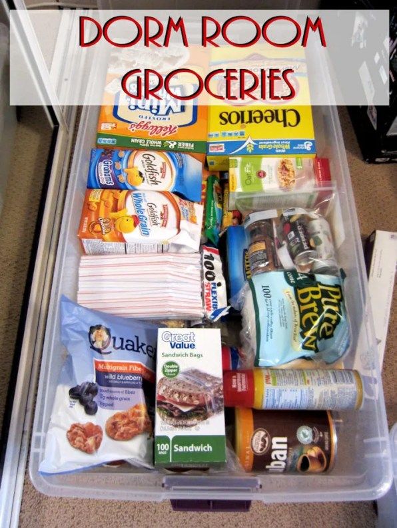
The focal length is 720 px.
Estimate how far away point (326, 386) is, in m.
0.98
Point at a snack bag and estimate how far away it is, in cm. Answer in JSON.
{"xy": [102, 392], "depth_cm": 97.5}
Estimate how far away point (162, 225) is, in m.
1.09
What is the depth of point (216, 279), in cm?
110.5
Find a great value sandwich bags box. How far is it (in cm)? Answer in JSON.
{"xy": [189, 399], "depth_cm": 95.6}
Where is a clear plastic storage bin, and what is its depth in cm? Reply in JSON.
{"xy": [356, 425], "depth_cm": 104.6}
